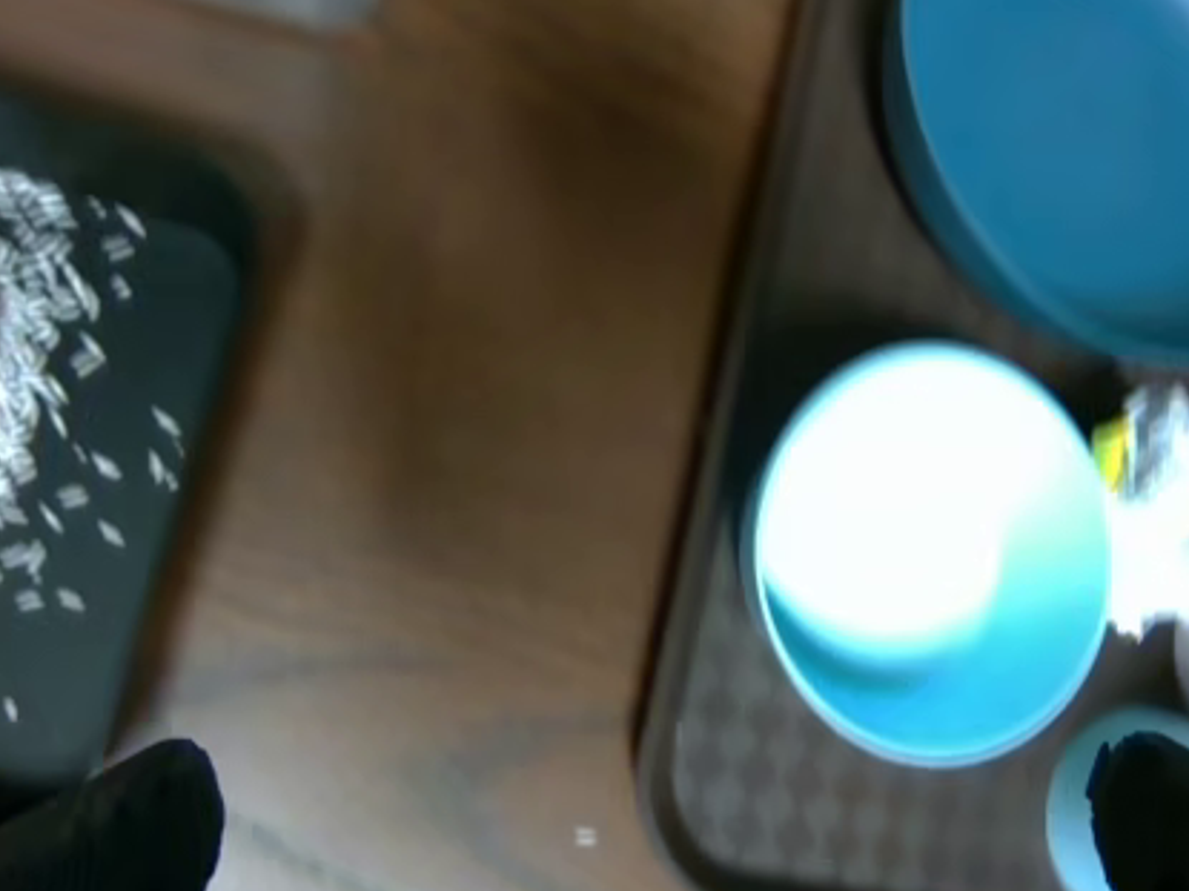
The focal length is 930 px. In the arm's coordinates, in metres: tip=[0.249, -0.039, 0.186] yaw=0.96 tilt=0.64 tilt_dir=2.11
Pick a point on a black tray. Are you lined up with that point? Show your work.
Black tray: pixel (820, 835)
Where the gripper would land if lowered vertically: (466, 647)
Gap right in the image ≈ 0.115 m
Gap up in the image ≈ -0.062 m
Image right, in the arm's axes = (cos(yaw), sin(yaw)) = (cos(0.96), sin(0.96)) = (0.574, 0.819)
Image up, in the arm's axes = (-sin(yaw), cos(yaw)) = (-0.819, 0.574)
Move = gap right × image right + gap up × image up = 0.115 × (0.574, 0.819) + (-0.062) × (-0.819, 0.574) = (0.117, 0.059) m
Goal = tip + move = (0.249, -0.039) + (0.117, 0.059) = (0.366, 0.020) m
Length of the move = √(0.117² + 0.059²) = 0.131 m
Lined up (within 0.02 m)? 0.131 ≥ 0.02, so no
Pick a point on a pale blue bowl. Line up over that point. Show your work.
Pale blue bowl: pixel (944, 700)
Where the gripper would land if lowered vertically: (466, 647)
Gap right in the image ≈ 0.147 m
Gap up in the image ≈ -0.017 m
Image right, in the arm's axes = (cos(yaw), sin(yaw)) = (cos(0.96), sin(0.96)) = (0.574, 0.819)
Image up, in the arm's axes = (-sin(yaw), cos(yaw)) = (-0.819, 0.574)
Move = gap right × image right + gap up × image up = 0.147 × (0.574, 0.819) + (-0.017) × (-0.819, 0.574) = (0.098, 0.111) m
Goal = tip + move = (0.249, -0.039) + (0.098, 0.111) = (0.347, 0.072) m
Length of the move = √(0.098² + 0.111²) = 0.148 m
Lined up before moving (within 0.02 m)? 0.148 ≥ 0.02, so no
